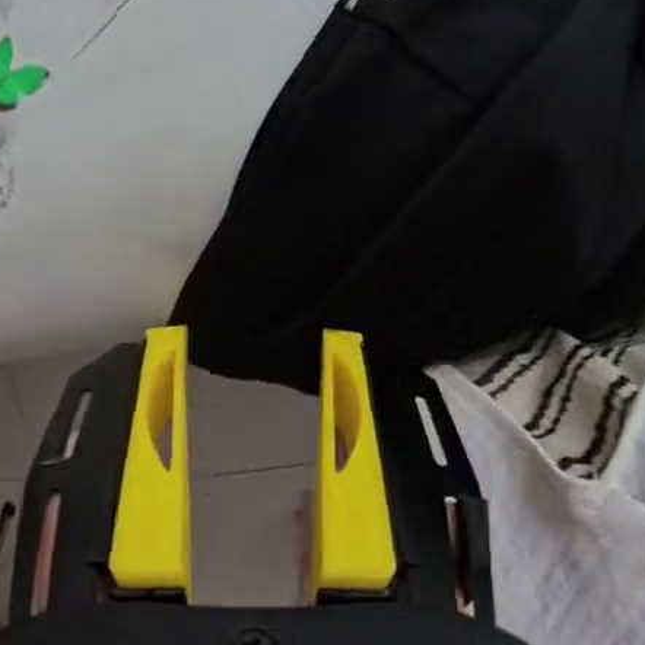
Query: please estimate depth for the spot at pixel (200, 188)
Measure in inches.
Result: 6.6 inches
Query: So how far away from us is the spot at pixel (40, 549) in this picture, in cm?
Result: 5.5 centimetres
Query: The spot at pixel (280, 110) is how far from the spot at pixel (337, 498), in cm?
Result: 15.4 centimetres
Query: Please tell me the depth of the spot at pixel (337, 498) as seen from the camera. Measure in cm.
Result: 7.3 centimetres
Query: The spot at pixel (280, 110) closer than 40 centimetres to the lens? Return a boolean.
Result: true
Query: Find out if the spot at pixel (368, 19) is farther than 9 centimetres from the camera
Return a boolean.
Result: true
